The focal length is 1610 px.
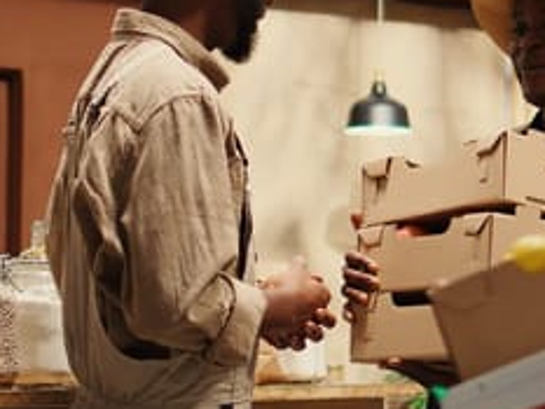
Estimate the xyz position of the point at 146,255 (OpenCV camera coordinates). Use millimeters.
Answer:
(-168, 69, 2140)

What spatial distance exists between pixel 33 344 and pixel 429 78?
5.42 meters

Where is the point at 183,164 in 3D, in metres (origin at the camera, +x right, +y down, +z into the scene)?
(-0.12, -0.05, 2.18)

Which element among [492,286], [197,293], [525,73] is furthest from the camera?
[525,73]

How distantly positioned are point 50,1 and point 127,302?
4.85m

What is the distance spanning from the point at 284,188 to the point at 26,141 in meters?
1.34

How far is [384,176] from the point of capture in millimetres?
2379

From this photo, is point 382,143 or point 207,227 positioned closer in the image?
point 207,227

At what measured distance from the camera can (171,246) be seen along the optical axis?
7.04ft

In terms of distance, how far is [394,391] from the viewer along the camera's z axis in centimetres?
326

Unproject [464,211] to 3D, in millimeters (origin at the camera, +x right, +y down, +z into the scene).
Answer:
(276, 10, 2306)

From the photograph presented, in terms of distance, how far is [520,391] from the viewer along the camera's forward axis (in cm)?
129

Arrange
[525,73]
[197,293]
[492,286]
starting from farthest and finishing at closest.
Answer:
[525,73], [197,293], [492,286]

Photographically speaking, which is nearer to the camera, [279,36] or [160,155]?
[160,155]

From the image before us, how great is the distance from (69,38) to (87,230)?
478 cm

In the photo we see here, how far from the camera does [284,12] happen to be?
751 centimetres

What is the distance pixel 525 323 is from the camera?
1.36 metres

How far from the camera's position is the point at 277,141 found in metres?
7.55

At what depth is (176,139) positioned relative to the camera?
7.18ft

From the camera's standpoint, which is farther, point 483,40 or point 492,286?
point 483,40

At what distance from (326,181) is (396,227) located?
5.36 metres

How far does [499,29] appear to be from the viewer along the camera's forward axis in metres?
2.93

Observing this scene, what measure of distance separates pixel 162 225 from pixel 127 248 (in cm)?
7
